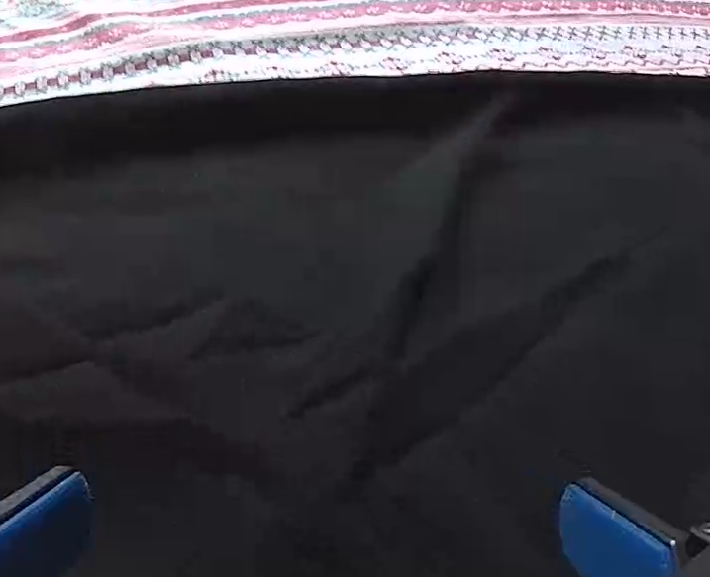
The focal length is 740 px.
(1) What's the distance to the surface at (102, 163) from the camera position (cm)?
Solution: 25.8 centimeters, roughly.
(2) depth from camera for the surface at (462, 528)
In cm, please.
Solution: Estimated at 17.0 centimeters.
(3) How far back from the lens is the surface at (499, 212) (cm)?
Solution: 25.6 centimeters.
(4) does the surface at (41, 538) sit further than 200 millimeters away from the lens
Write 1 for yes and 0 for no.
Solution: 0
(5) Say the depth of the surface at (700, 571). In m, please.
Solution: It's about 0.082 meters away.
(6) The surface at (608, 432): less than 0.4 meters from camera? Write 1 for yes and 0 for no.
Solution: 1
